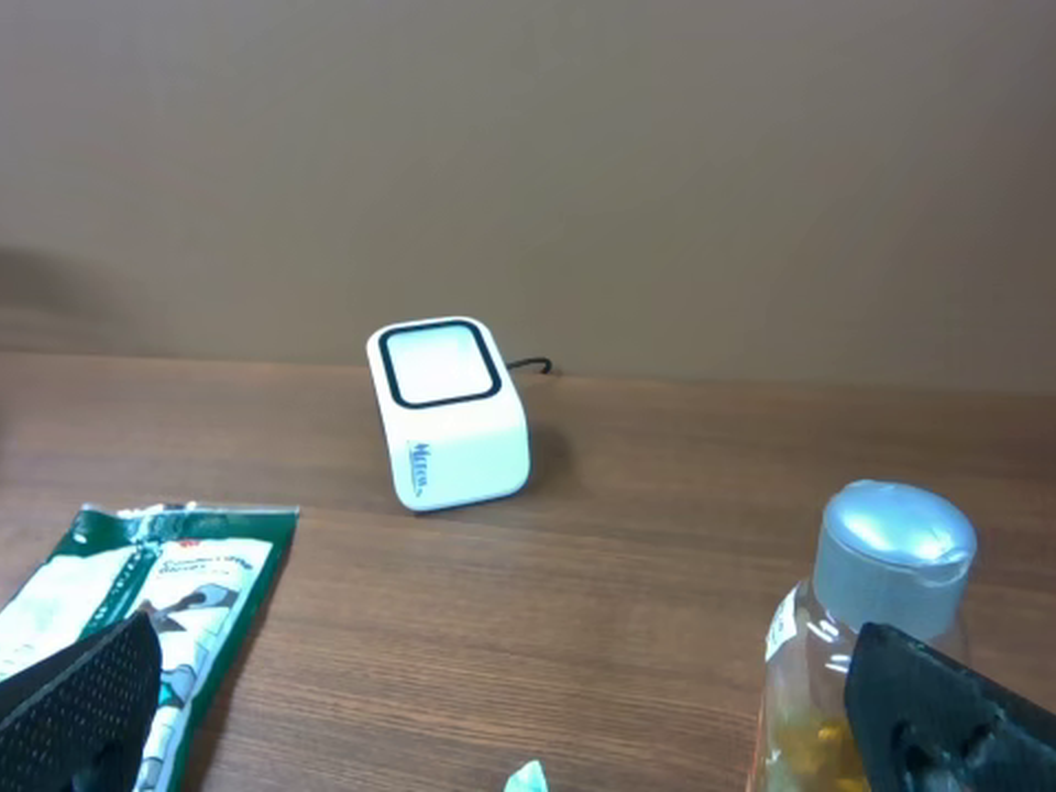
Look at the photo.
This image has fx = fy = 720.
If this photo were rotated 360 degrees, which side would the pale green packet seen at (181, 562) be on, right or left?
left
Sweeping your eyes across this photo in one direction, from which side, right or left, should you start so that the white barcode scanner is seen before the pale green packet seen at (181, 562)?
right
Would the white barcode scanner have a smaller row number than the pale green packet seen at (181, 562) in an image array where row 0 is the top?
yes
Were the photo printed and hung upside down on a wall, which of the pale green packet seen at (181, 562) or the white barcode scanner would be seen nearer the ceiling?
the pale green packet
